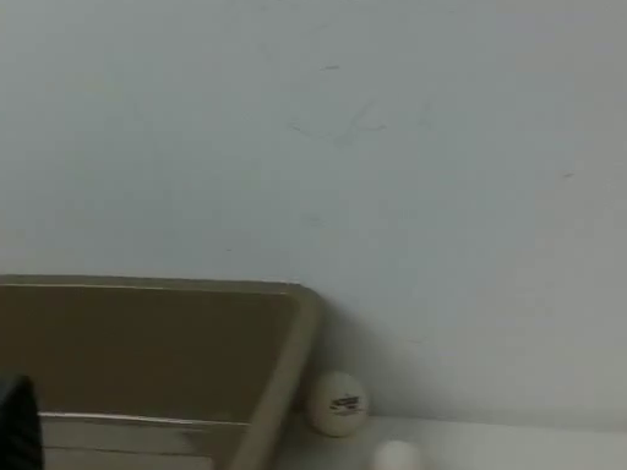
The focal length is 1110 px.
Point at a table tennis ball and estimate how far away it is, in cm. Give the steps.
Position in the image: (337, 399)
Opposite edges: (328, 434), (348, 375)
Size in the image = sqrt((348 - 328)^2 + (434 - 375)^2) = 62 px
Actual size: about 3.9 cm
Distance from the camera = focal length * actual size / size in the image = 1110 * 3.9 / 62 = 69.8 cm
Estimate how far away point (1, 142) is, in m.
0.734
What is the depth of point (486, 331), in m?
0.704
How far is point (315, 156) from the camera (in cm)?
68.3
